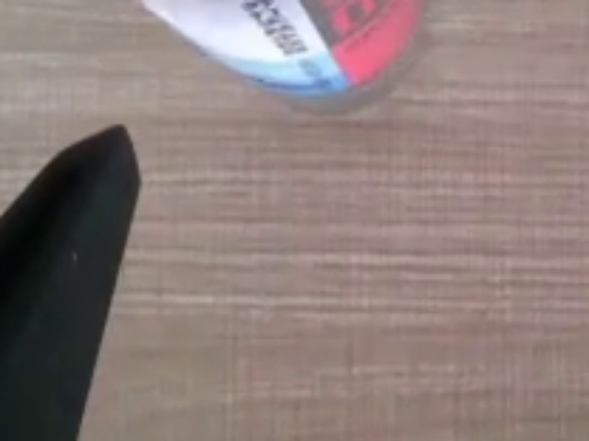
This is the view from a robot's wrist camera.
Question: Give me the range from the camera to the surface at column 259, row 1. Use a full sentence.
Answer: The surface at column 259, row 1 sits 13.5 cm from the camera.

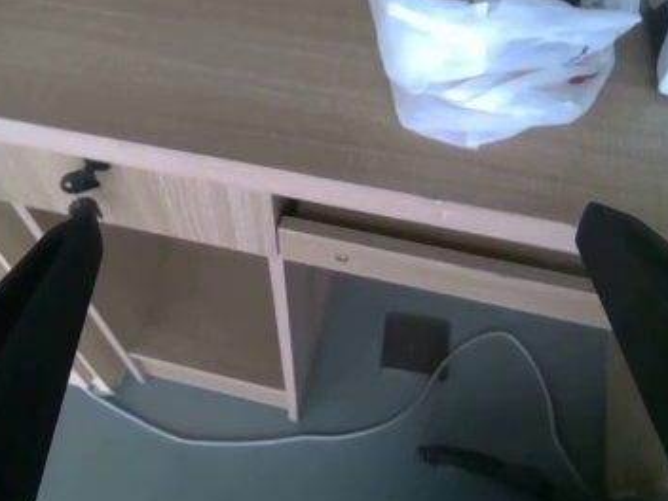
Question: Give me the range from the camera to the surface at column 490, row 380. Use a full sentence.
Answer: The surface at column 490, row 380 sits 112.2 cm from the camera.

